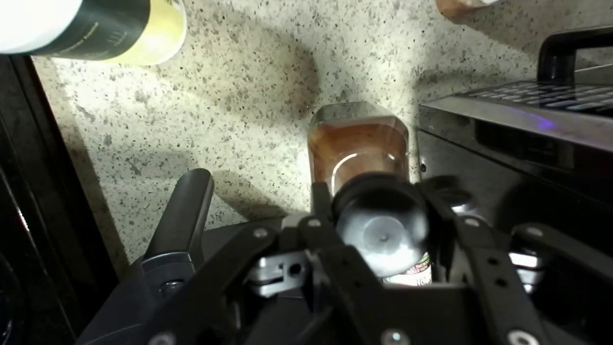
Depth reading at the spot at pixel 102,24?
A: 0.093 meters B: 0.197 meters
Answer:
B
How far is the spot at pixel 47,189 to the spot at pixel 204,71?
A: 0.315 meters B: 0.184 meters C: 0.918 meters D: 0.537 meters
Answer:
B
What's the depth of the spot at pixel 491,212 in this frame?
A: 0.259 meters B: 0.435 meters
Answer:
A
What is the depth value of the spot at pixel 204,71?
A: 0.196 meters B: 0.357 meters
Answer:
B
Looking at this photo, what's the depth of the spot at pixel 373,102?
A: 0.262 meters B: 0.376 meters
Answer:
B
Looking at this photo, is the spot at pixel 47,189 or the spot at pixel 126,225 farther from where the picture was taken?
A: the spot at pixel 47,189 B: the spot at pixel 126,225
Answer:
B
